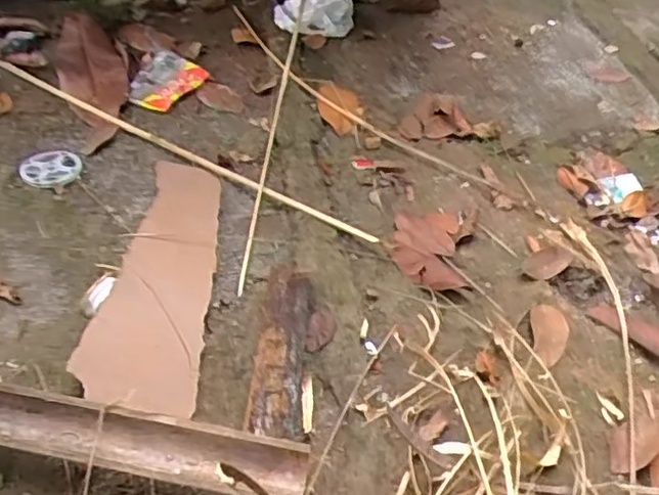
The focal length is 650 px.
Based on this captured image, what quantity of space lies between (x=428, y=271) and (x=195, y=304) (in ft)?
1.11

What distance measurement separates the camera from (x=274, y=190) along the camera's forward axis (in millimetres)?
1068

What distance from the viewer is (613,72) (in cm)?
149.2

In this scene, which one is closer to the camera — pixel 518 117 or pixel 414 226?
pixel 414 226

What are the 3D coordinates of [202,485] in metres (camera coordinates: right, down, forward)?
(-0.133, 0.248, 0.672)

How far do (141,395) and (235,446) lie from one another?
0.15 meters

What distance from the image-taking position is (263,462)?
69.0 cm

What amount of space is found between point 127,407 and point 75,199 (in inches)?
17.58

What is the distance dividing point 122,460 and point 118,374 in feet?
0.40

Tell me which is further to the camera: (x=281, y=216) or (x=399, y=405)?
(x=281, y=216)

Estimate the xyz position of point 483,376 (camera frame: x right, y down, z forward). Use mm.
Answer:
(201, 169, 843)

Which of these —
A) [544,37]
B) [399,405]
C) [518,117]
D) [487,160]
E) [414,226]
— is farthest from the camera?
[544,37]

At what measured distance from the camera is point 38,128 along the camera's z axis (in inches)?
44.58

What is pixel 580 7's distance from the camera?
5.462 feet

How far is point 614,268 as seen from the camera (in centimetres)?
103.1

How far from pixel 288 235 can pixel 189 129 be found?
0.979 feet

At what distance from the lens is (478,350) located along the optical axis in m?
0.87

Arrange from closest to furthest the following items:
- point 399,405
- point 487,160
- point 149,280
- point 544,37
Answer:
point 399,405 → point 149,280 → point 487,160 → point 544,37

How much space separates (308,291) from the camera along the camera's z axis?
34.72 inches

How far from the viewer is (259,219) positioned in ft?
3.43

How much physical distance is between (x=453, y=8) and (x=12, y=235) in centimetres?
117.0

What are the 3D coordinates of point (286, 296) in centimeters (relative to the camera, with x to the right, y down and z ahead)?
(-5.8, 6.5, 86.2)

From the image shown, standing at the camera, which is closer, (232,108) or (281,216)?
(281,216)
